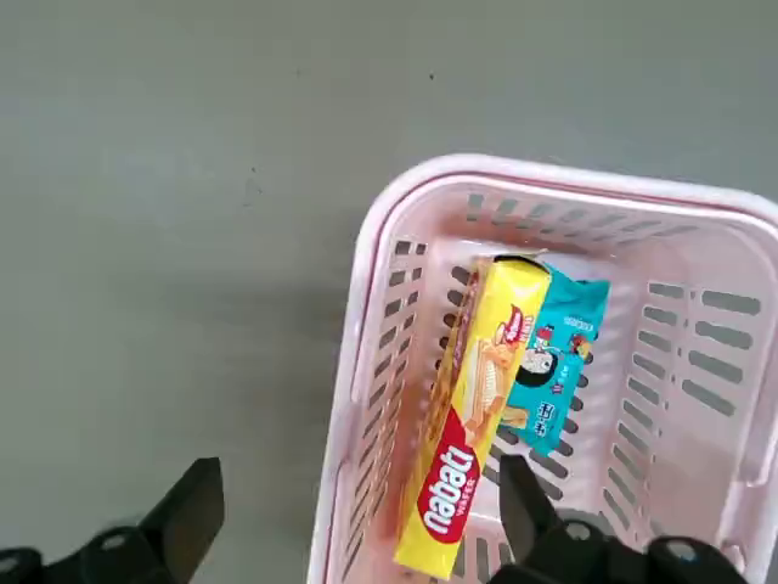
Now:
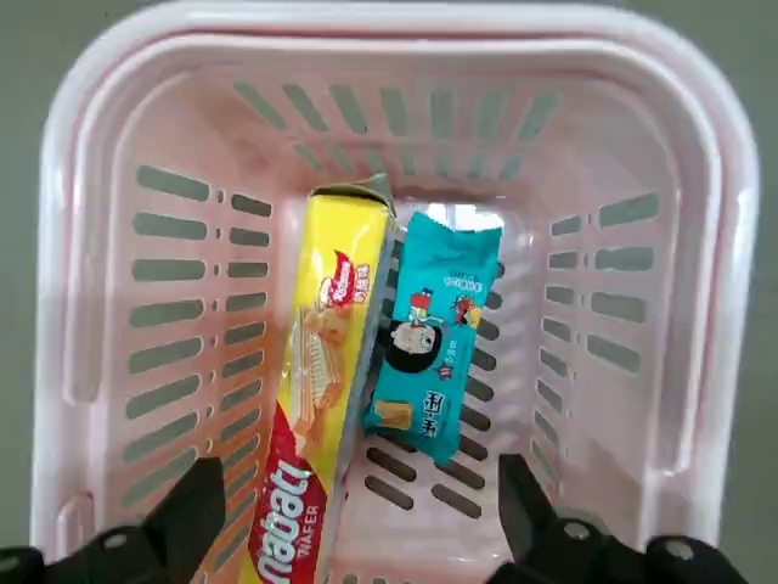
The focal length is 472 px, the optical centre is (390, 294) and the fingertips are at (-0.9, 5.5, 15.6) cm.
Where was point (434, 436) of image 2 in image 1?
[542, 435]
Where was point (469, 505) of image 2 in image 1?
[553, 489]
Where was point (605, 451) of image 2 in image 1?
[697, 463]
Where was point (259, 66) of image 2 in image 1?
[502, 193]
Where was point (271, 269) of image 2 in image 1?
[420, 294]
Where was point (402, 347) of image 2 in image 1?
[526, 367]
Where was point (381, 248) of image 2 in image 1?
[541, 304]
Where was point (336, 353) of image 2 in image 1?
[503, 376]
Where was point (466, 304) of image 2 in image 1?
[579, 339]
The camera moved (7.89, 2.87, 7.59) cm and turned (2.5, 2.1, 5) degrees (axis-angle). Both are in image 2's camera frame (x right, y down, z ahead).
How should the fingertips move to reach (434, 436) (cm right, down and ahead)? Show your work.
In image 1: (542, 435)
Lens distortion: small
Without the rotation = (542, 435) rotated by (-2.5, -2.1, -5) degrees = (538, 443)
Disparity in x = 538 - 434 = 104 px
Pixels from centre = 538 - 390 = 148 px
Depth = (focal length * move right - pixels from centre * move ahead) / disparity = (472 * 7.89 - 148 * 7.59) / 104 = (3724.08 - 1123.32) / 104 = 2600.76 / 104 = 25.0 cm
Right of the camera = (x - centre x) * depth / focal length = (434 - 390) * 25.0 / 472 = 2.3 cm
Down from the camera = (y - centre y) * depth / focal length = (436 - 294) * 25.0 / 472 = 7.5 cm
Offset = (right, down, depth) - fingertips = (2.3, 7.5, 25.0) - (-0.9, 5.5, 15.6) = (3.2, 2.0, 9.4) cm
Between the fingers? no
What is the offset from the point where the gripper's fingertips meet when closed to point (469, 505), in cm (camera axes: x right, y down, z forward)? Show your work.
In image 1: (553, 489)
Lens distortion: small
Without the rotation = (553, 489) rotated by (-2.5, -2.1, -5) degrees = (554, 496)
Disparity in x = 554 - 469 = 85 px
Pixels from centre = 554 - 390 = 164 px
Depth = (focal length * move right - pixels from centre * move ahead) / disparity = (472 * 7.89 - 164 * 7.59) / 85 = (3724.08 - 1244.76) / 85 = 2479.32 / 85 = 29.2 cm
Right of the camera = (x - centre x) * depth / focal length = (469 - 390) * 29.2 / 472 = 4.9 cm
Down from the camera = (y - centre y) * depth / focal length = (505 - 294) * 29.2 / 472 = 13.1 cm
Offset = (right, down, depth) - fingertips = (4.9, 13.1, 29.2) - (-0.9, 5.5, 15.6) = (5.8, 7.6, 13.6) cm
Between the fingers? no
